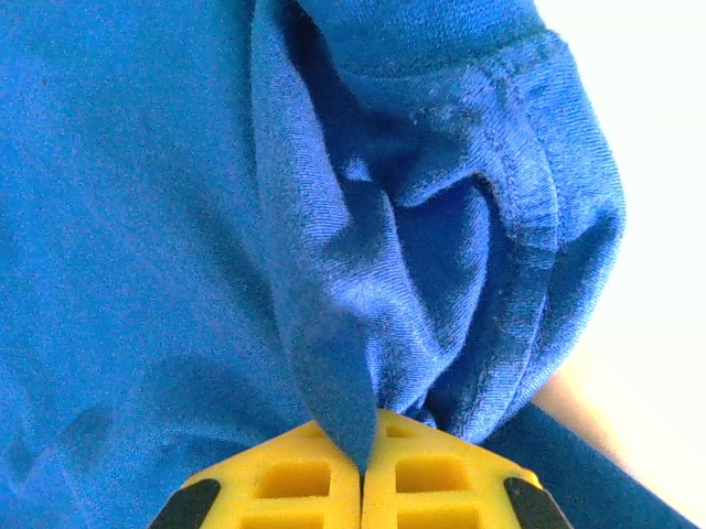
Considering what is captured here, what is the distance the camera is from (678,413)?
0.294 feet

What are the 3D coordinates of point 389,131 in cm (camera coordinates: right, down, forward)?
(0.8, -3.0, 9.5)

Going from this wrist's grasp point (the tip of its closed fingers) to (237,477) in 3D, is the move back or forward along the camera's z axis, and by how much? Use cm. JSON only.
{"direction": "back", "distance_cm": 2.9}

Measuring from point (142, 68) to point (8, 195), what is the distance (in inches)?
2.73

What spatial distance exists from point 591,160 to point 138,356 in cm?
13.3

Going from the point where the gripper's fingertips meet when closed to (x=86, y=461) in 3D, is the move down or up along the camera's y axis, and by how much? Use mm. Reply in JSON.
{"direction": "down", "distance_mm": 26}

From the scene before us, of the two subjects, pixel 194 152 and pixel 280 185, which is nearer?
pixel 280 185

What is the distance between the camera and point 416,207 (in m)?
0.10

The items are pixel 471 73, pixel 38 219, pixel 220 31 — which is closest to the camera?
pixel 471 73

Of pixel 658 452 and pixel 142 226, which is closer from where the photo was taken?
pixel 658 452

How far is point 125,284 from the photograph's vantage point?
0.13m

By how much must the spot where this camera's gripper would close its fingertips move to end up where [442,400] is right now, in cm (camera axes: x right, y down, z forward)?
(1.9, -0.6, 0.4)

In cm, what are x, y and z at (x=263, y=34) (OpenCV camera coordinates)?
(-2.1, -5.4, 10.0)

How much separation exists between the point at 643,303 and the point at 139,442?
0.14 m

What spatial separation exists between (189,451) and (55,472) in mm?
57

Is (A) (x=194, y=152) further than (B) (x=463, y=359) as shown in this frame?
Yes

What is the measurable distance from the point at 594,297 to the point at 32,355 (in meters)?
0.18

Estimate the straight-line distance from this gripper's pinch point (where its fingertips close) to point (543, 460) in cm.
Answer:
4.1

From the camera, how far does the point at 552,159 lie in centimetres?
8.4

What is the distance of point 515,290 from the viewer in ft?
0.30

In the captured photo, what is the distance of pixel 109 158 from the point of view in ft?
0.43

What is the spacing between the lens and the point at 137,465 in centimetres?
13.0

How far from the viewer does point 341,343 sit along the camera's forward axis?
8.9cm

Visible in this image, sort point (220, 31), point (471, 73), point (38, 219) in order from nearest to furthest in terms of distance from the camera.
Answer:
point (471, 73), point (220, 31), point (38, 219)

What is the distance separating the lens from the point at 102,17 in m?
0.13

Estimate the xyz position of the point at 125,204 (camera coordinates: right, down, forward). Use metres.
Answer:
(-0.068, -0.019, 0.129)

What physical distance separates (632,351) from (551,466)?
0.03 meters
